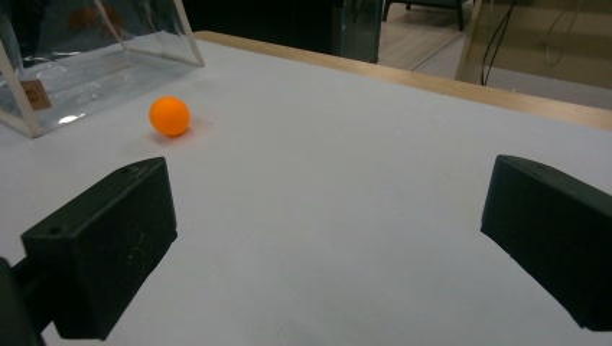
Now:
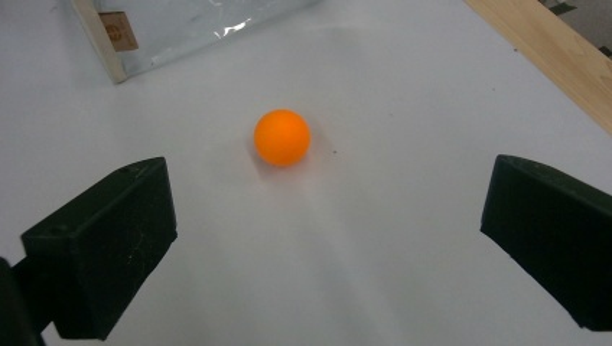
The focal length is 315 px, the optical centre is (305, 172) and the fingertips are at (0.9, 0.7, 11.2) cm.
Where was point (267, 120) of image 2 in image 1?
[156, 103]
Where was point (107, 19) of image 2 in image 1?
[26, 86]
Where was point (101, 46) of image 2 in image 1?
[21, 106]
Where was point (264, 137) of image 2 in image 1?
[155, 112]
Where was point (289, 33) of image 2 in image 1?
[167, 89]
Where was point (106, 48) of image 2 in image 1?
[25, 107]
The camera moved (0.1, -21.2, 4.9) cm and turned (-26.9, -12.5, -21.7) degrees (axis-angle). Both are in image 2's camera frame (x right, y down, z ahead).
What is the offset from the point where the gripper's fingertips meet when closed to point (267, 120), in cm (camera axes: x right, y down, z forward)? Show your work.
In image 1: (156, 103)
Lens distortion: small
Corrected for the turn = (156, 103) rotated by (26.9, 12.5, 21.7) degrees = (277, -123)
Disparity in y = -123 - 120 = -243 px
Pixels from centre = -123 - 172 = -295 px
Depth = (focal length × move down - pixels from centre × move ahead) / disparity = (315 × (-21.2) - (-295) × 4.9) / (-243) = (-6678 - (-1445.5)) / (-243) = -5232.5 / (-243) = 21.5 cm
Right of the camera = (x - centre x) × depth / focal length = (267 - 305) × 21.5 / 315 = -2.6 cm
Down from the camera = (y - centre y) × depth / focal length = (120 - 172) × 21.5 / 315 = -3.5 cm
From the fingertips = (right, down, depth) - fingertips = (-2.6, -3.5, 21.5) - (0.9, 0.7, 11.2) = (-3.5, -4.2, 10.3) cm
Is that point where the fingertips would close? no
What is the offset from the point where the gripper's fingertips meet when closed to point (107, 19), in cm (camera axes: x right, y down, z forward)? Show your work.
In image 1: (26, 86)
Lens distortion: small
Corrected for the turn = (26, 86) rotated by (26.9, 12.5, 21.7) degrees = (144, -194)
Disparity in y = -194 - 19 = -213 px
Pixels from centre = -194 - 172 = -366 px
Depth = (focal length × move down - pixels from centre × move ahead) / disparity = (315 × (-21.2) - (-366) × 4.9) / (-213) = (-6678 - (-1793.4)) / (-213) = -4884.6 / (-213) = 22.9 cm
Right of the camera ≈ -14.5 cm
Down from the camera ≈ -11.3 cm
From the fingertips = (right, down, depth) - fingertips = (-14.5, -11.3, 22.9) - (0.9, 0.7, 11.2) = (-15.4, -12.0, 11.7) cm
Is that point where the fingertips would close? no
